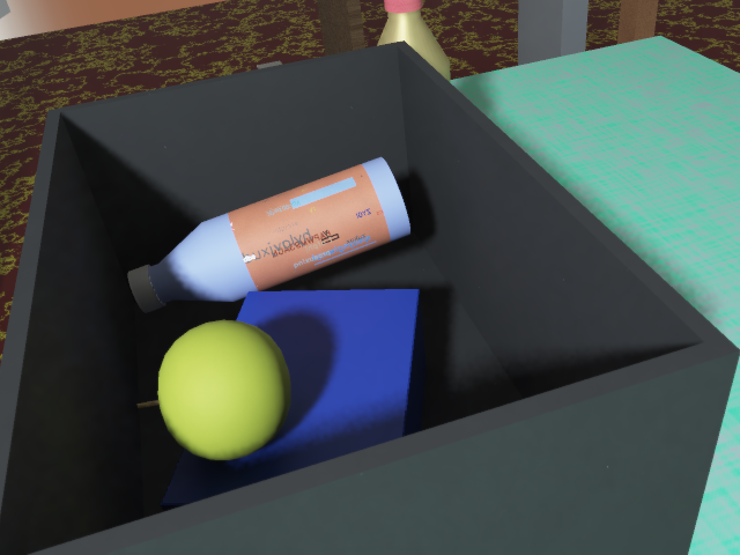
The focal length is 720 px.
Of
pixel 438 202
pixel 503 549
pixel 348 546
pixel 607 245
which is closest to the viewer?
pixel 348 546

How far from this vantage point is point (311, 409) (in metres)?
0.39

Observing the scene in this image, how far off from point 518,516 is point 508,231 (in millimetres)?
192

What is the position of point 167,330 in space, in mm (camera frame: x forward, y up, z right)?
(570, -41, -157)

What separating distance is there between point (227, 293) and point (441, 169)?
6.79 inches

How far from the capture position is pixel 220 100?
531 mm

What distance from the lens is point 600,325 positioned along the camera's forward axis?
0.33 m

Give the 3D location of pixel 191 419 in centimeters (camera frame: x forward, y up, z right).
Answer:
(33.1, -6.4, -8.0)

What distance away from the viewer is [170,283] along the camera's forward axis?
1.571ft

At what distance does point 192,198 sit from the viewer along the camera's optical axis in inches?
22.32

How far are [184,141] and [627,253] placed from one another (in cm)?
35.2

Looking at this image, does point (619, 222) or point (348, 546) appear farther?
point (619, 222)

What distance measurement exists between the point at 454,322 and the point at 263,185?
18.6 centimetres

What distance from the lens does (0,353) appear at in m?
2.02

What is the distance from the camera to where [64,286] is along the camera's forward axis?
38.9cm

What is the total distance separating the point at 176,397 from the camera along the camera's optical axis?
1.092ft

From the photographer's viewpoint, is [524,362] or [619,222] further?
[619,222]

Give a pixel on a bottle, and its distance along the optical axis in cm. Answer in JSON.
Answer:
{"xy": [279, 238], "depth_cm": 47.0}
